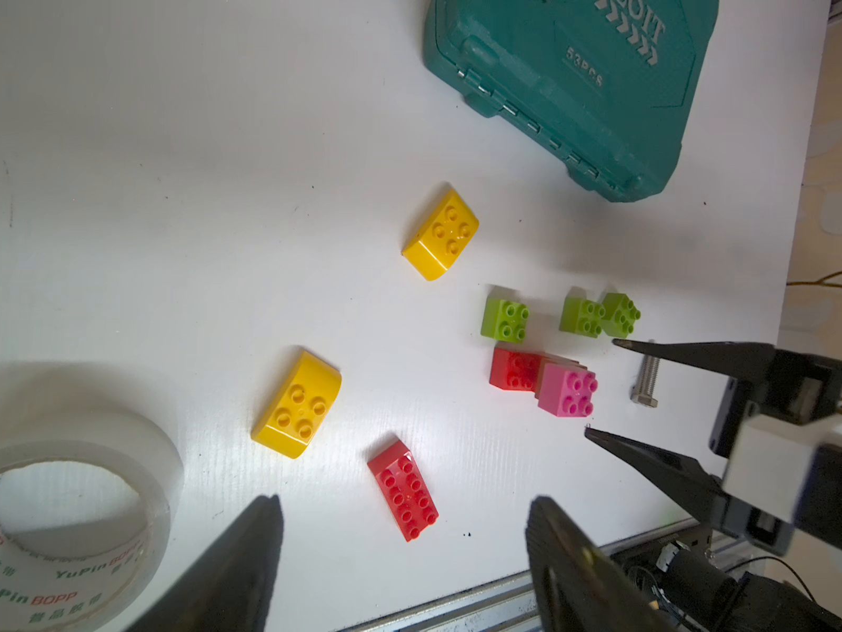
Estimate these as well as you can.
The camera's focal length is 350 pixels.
What do the fingertips have to move, sideways, up/down and forward/back, to reach the tape roll at (x=9, y=569)? Reply in plain English. 200 mm to the left, 99 mm down and 42 mm forward in the hand's frame.
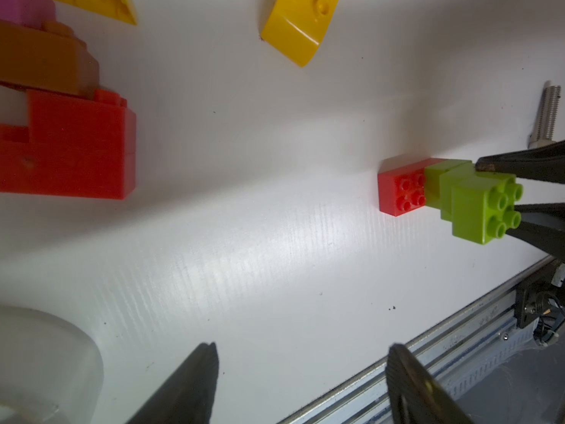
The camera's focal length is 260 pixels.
What do the fingertips have to move, sideways, up/down and forward/back, to reach the long red brick at (x=16, y=163)? Reply in plain English. 112 mm to the left, 59 mm up and 35 mm forward in the hand's frame.
